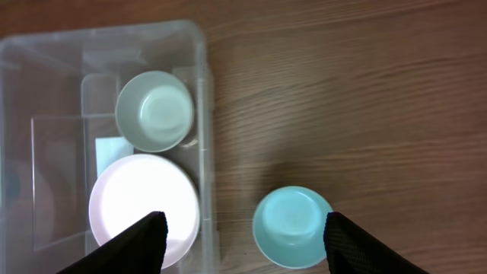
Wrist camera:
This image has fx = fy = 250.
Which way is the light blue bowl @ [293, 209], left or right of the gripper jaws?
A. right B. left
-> A. right
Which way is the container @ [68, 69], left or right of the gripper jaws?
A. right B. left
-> B. left
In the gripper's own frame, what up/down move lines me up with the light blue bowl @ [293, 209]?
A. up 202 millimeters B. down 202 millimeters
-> B. down 202 millimeters
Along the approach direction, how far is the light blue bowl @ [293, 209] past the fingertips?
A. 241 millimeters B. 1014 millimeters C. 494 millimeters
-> A. 241 millimeters
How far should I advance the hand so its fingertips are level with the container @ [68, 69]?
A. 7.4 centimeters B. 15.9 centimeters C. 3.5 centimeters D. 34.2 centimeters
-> D. 34.2 centimeters
